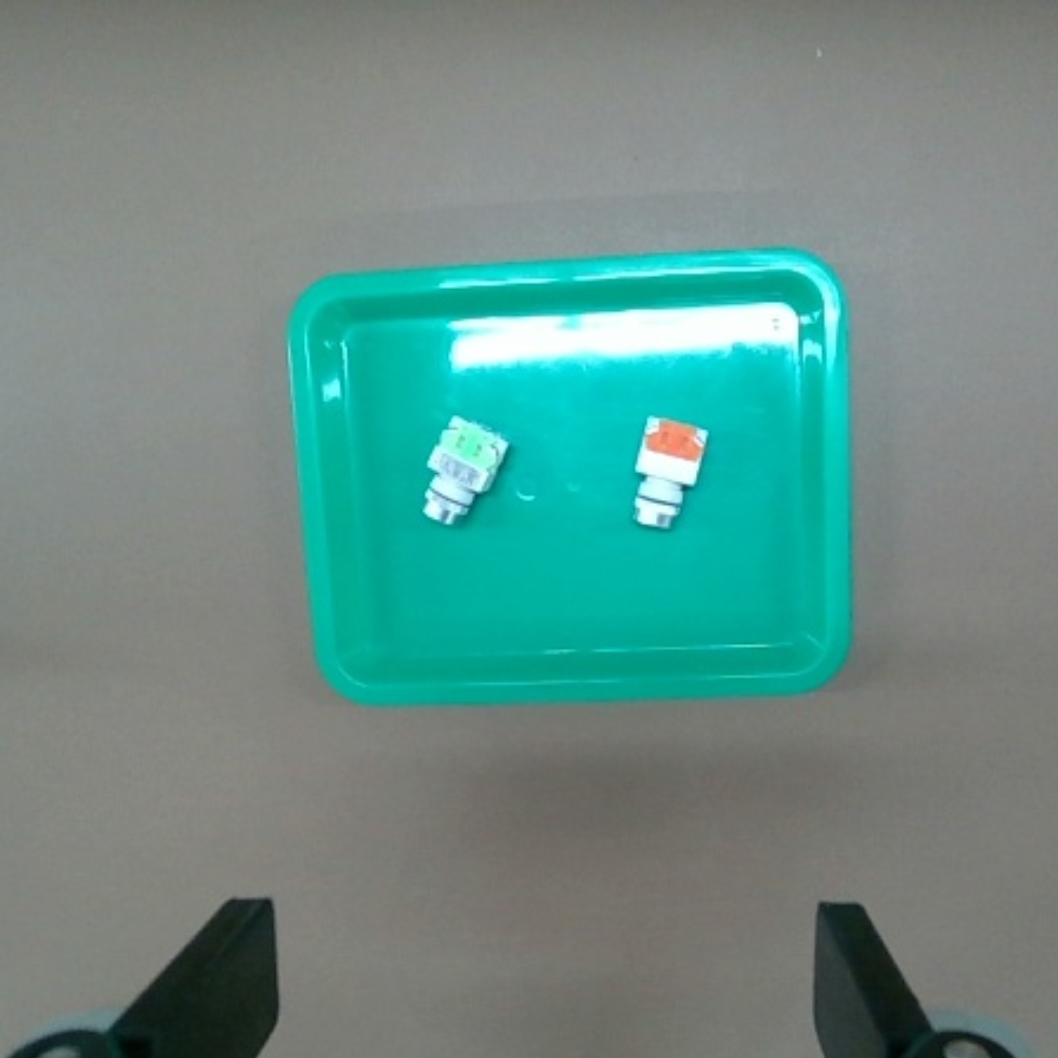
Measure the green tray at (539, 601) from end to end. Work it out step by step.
Physical size ≈ 32.9 cm
Endpoints: (303, 488), (848, 469)
Size in the image = √((848 − 303)² + (488 − 469)²) = 545 px
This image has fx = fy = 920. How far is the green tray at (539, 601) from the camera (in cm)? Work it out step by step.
Depth = focal length × physical size / size in the image = 920 × 32.9 / 545 = 55.5 cm
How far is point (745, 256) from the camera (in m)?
0.531
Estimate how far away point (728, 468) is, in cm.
57.0
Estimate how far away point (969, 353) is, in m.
0.552
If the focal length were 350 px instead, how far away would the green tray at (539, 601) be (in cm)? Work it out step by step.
Depth = focal length × physical size / size in the image = 350 × 32.9 / 545 = 21.1 cm
